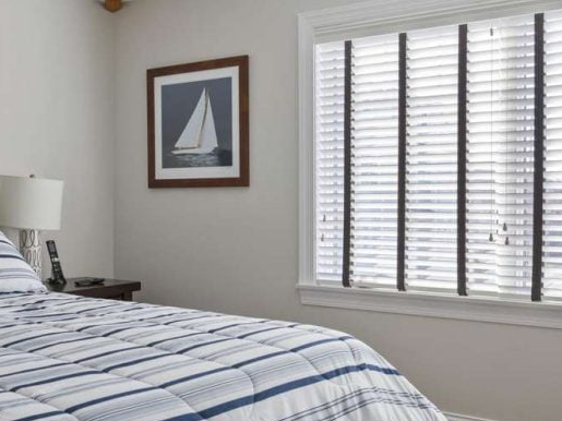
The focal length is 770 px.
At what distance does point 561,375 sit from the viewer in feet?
11.1

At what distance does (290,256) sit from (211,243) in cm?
50

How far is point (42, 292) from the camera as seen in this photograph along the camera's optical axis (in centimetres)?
309

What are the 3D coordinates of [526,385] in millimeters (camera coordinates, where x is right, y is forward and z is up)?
(1015, 3457, -729)

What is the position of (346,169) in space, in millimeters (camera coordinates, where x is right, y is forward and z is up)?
(312, 3866, 205)

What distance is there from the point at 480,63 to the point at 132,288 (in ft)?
6.68

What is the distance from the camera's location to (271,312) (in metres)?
4.07

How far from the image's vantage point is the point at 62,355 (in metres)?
1.85

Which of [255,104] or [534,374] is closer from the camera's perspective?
[534,374]

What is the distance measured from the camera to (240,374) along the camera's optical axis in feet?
5.94

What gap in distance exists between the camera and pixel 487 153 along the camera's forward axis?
11.5ft

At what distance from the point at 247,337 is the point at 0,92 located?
2.37 meters

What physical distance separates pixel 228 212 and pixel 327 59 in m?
0.97

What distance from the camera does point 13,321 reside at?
233 cm

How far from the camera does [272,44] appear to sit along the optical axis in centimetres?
400

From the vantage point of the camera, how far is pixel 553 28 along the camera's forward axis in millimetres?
3362

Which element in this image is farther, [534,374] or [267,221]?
[267,221]

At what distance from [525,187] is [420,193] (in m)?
0.46

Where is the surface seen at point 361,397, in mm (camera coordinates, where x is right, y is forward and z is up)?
(203, 2089, -484)

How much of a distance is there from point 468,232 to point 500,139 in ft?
1.42
